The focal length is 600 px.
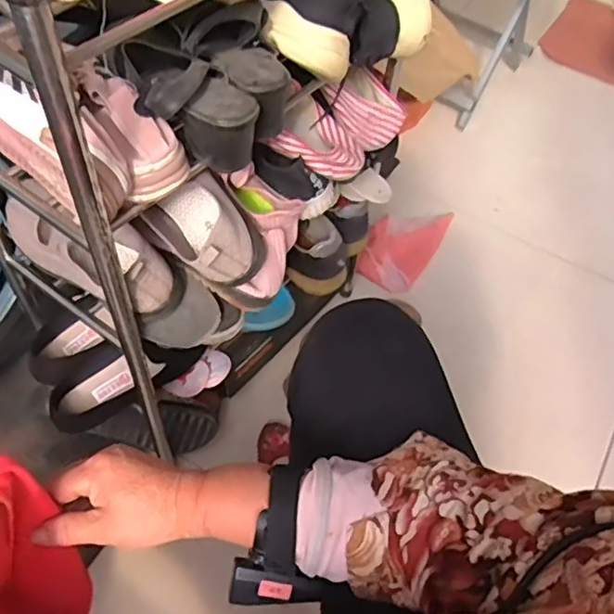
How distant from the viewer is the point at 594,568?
1.058 ft

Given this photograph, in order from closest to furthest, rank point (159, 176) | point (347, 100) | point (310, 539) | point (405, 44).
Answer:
point (310, 539) → point (159, 176) → point (405, 44) → point (347, 100)

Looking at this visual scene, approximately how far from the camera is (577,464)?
1.156 meters

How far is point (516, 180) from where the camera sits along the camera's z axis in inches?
68.62

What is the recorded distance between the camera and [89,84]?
0.586 meters

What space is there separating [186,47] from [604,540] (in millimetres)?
557

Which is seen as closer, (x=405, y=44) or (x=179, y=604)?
(x=405, y=44)

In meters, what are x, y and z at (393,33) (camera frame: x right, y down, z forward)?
(0.100, -0.316, 0.699)

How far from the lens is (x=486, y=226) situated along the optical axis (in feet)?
4.382

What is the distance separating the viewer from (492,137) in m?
1.721

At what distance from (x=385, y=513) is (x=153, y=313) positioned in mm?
350

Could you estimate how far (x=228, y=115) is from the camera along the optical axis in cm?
55.5

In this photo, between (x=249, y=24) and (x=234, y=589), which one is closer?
(x=234, y=589)

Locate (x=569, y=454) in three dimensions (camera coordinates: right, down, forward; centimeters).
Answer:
(50.6, 28.3, 116.4)

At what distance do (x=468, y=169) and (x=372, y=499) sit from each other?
135.9 cm

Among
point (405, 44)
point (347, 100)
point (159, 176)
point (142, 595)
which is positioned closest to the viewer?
point (159, 176)

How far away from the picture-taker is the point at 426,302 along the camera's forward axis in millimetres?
1226

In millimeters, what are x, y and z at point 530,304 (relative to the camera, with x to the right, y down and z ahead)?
(462, -5, 1252)

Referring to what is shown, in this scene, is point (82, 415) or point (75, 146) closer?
point (75, 146)

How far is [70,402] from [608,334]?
40.60 inches

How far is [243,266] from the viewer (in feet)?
2.044

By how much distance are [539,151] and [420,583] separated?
165.2 cm

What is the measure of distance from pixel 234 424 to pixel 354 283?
398 mm
